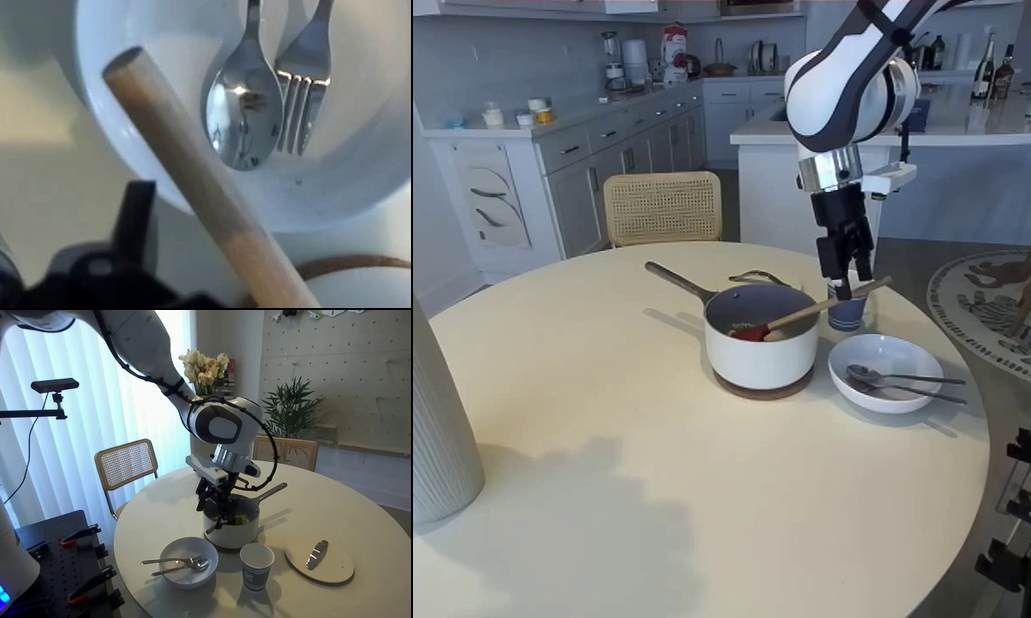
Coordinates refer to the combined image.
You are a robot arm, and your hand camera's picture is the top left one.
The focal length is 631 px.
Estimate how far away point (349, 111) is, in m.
0.322
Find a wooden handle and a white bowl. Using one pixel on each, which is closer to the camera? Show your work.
Wooden handle: at (213, 202), depth ≈ 16.0 cm
White bowl: at (400, 29), depth ≈ 31.3 cm
Depths: 16.0 < 31.3
Closer to the camera: wooden handle
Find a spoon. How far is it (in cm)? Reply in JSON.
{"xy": [244, 119], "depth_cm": 30.7}
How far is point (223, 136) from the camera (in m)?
0.307
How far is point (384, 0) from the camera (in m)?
0.312
